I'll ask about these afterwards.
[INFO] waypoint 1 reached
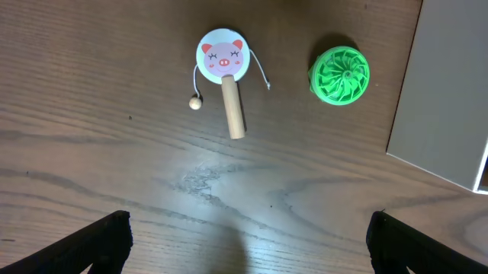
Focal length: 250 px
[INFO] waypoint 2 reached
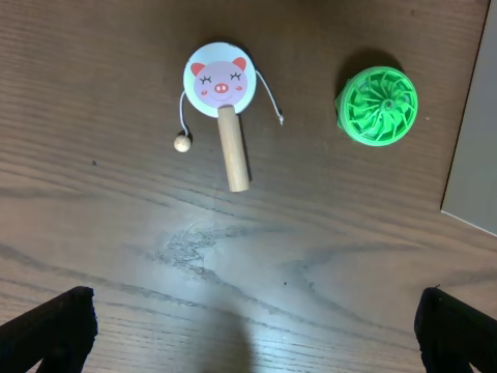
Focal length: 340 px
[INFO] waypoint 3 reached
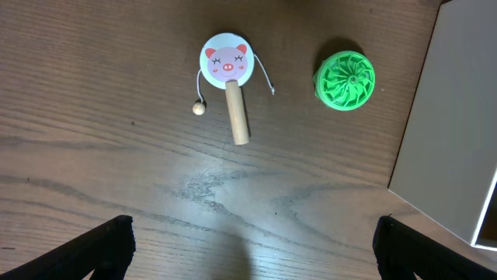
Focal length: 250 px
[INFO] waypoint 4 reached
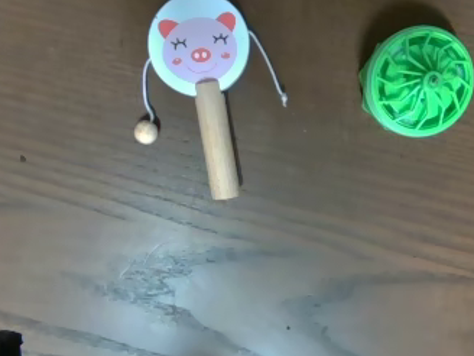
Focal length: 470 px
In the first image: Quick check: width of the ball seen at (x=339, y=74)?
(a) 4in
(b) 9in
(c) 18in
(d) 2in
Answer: d
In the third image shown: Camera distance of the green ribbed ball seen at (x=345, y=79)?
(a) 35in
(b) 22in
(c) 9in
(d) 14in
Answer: c
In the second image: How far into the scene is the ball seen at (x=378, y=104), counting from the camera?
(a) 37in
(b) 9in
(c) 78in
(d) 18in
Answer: b
